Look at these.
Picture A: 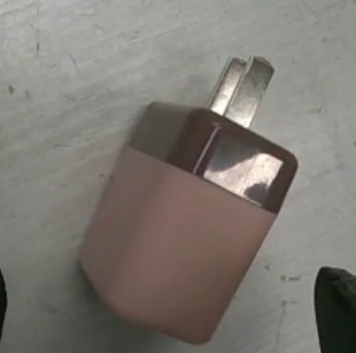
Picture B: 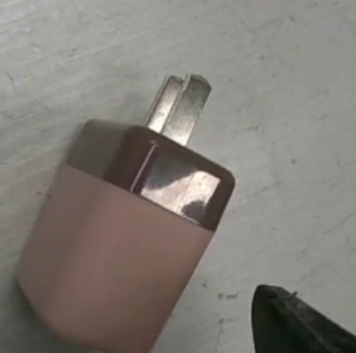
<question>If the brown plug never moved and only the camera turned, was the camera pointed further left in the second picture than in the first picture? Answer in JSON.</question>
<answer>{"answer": "no"}</answer>
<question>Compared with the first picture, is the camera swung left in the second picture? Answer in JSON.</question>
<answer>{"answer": "no"}</answer>
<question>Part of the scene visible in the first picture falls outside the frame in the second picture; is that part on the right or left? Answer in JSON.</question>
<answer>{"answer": "left"}</answer>
